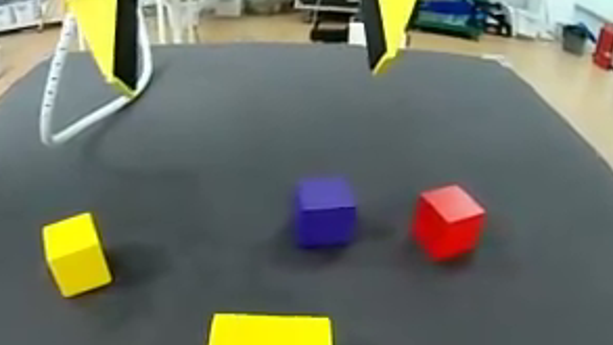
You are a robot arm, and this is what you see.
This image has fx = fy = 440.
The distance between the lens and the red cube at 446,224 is 0.243 m.
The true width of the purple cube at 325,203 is 0.034 m.
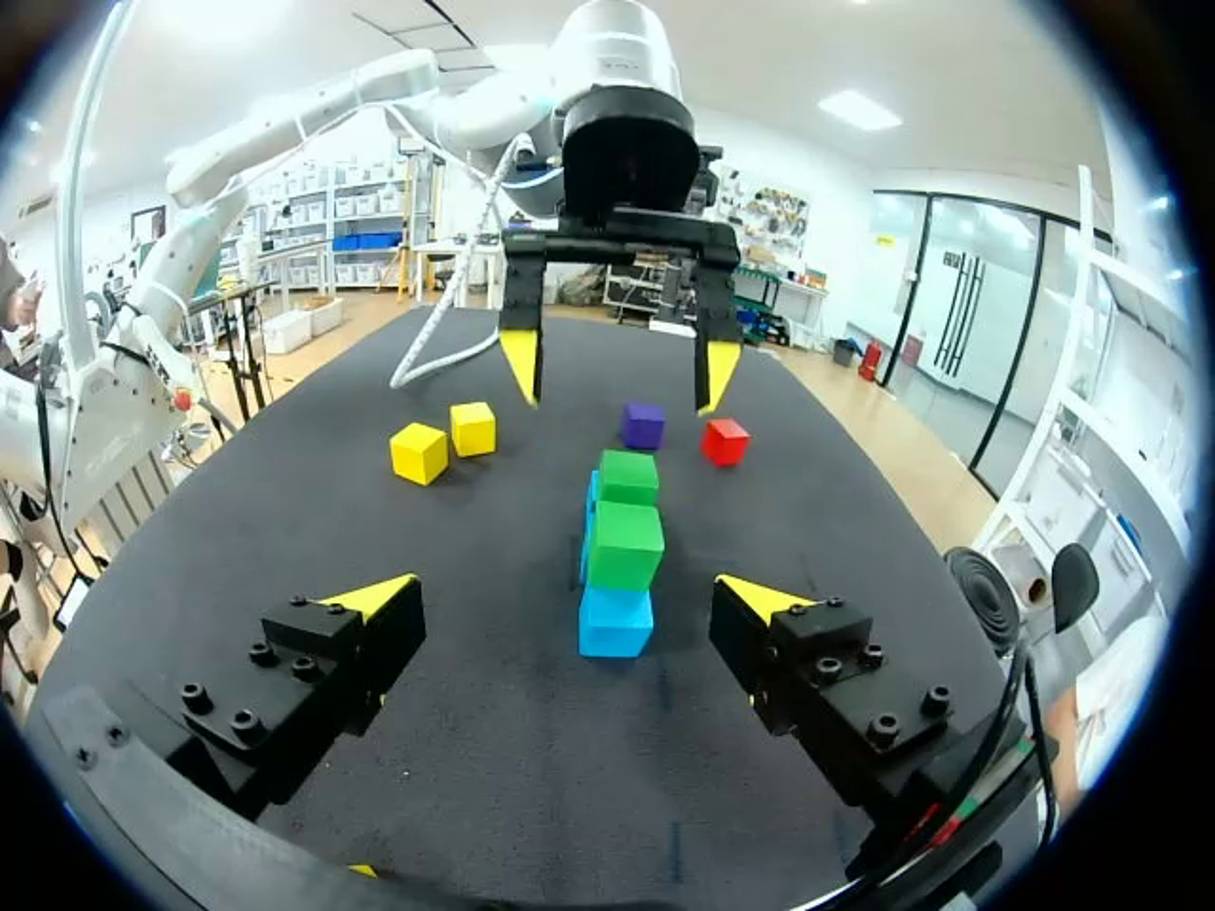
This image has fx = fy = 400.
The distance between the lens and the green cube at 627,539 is 0.170 m.
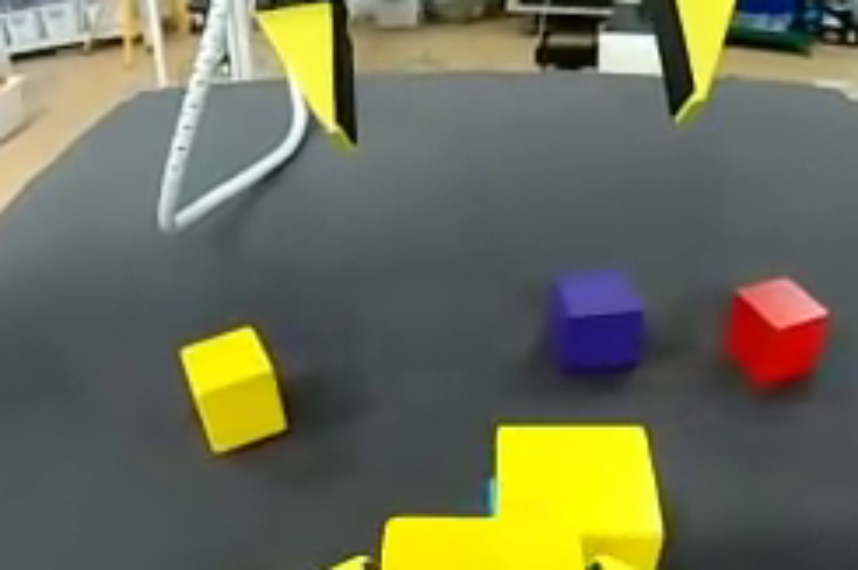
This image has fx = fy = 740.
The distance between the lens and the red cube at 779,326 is 0.278 m.
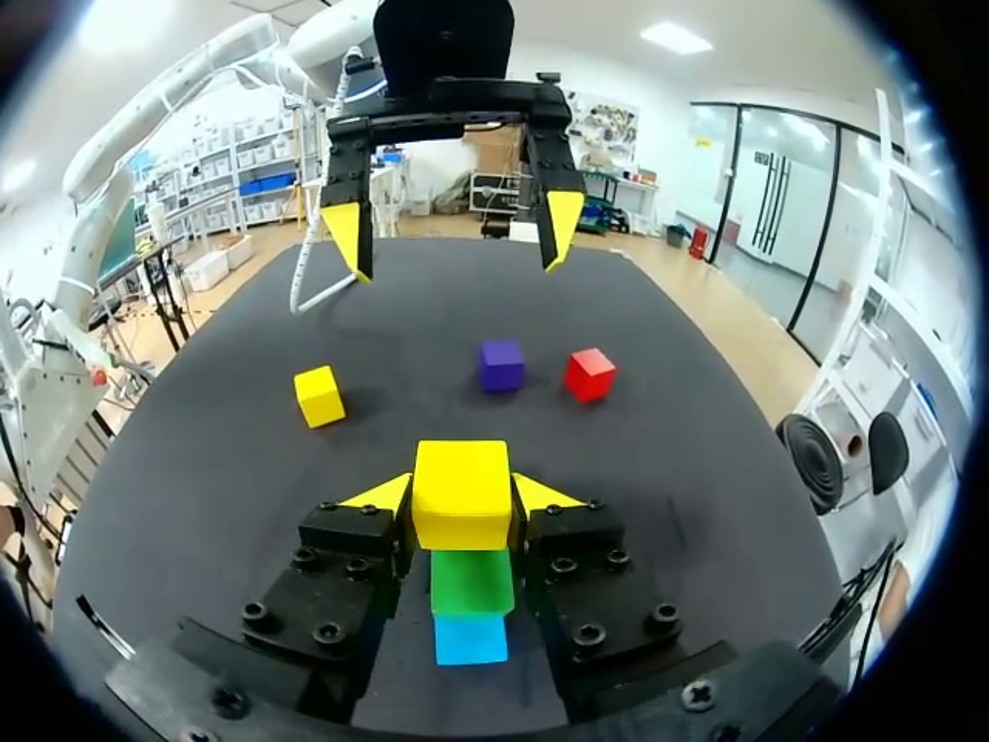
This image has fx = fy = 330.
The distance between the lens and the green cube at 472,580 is 0.112 m.
